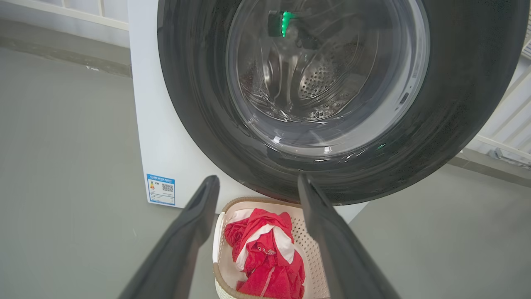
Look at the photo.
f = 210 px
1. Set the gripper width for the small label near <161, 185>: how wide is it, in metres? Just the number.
0.070
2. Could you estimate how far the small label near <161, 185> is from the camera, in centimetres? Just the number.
52.7
